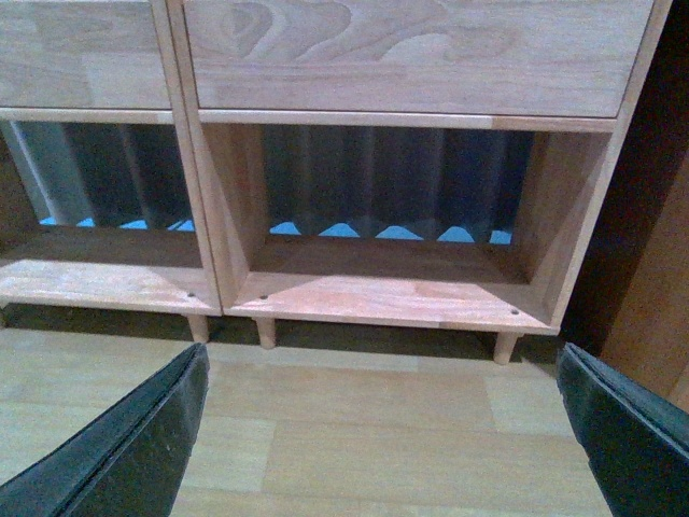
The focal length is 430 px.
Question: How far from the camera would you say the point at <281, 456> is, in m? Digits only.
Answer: 0.662

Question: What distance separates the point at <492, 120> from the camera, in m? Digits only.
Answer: 0.528

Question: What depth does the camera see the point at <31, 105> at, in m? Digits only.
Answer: 0.577

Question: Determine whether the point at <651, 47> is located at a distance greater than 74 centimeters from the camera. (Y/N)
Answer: N

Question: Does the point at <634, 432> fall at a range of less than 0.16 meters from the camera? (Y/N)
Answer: Y

